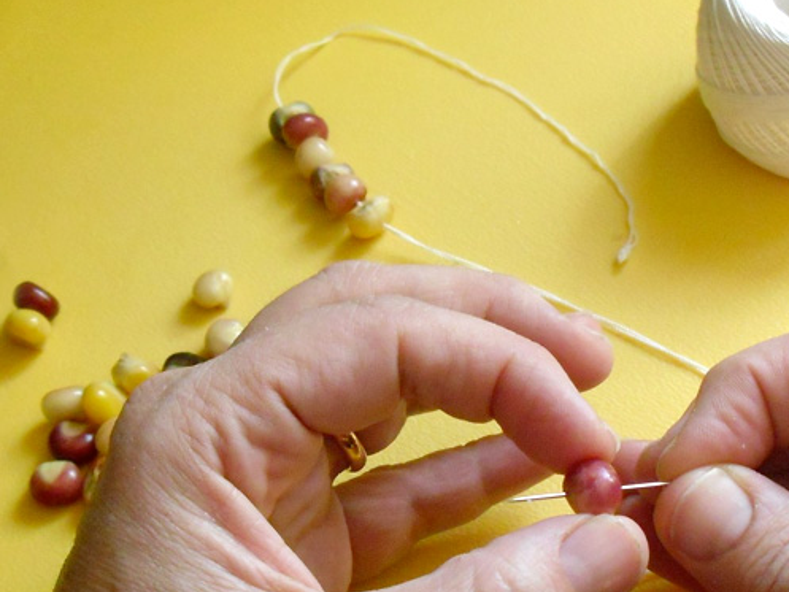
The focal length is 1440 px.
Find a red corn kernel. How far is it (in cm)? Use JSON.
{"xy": [592, 488], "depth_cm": 26.5}
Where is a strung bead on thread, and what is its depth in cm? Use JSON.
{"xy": [329, 172], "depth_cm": 36.2}
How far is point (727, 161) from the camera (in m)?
0.365
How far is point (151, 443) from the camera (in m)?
0.249
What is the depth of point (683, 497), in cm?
26.4
